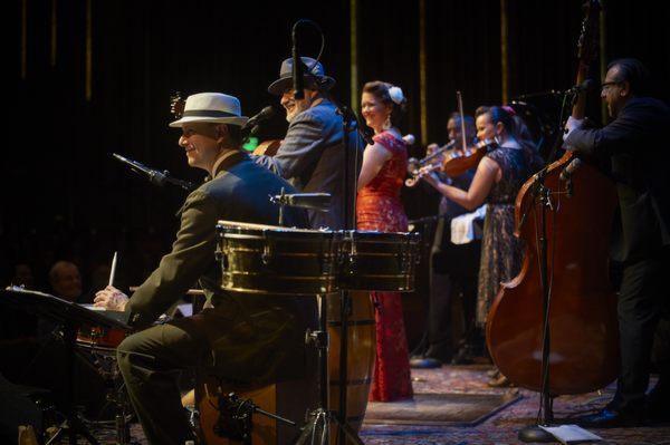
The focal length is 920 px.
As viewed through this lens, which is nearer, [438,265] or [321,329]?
[321,329]

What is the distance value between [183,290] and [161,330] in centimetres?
16

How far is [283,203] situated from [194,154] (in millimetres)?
692

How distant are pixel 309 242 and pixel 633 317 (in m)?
1.99

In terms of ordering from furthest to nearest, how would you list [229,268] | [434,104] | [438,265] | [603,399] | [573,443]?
[434,104] → [438,265] → [603,399] → [573,443] → [229,268]

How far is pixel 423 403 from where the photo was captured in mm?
5152

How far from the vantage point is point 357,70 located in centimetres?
1079

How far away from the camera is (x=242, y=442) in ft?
10.8

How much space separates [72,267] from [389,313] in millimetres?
1986

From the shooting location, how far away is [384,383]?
518cm

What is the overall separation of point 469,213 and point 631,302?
8.65 ft

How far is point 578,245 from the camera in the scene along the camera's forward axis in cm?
433

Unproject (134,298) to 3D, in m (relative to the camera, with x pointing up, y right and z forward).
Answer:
(-0.26, -0.69, 3.17)

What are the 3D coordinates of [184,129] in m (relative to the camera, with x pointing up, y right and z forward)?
(0.36, -0.58, 3.55)

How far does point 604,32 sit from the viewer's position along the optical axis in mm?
9023

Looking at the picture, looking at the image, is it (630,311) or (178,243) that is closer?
(178,243)

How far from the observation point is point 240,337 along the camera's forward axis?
127 inches

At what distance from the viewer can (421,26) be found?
10.4m

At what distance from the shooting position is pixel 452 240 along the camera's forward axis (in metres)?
6.62

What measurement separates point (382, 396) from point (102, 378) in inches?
65.2

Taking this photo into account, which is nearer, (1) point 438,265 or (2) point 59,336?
(2) point 59,336

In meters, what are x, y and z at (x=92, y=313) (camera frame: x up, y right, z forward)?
(-0.29, -0.78, 2.96)

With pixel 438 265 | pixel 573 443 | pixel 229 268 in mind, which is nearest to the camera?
pixel 229 268
